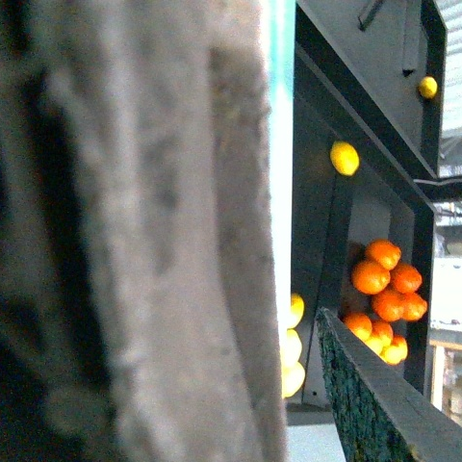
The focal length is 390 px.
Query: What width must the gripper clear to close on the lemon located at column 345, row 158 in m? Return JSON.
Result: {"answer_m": 0.068}
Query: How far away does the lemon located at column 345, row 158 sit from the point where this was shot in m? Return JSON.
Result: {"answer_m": 0.909}
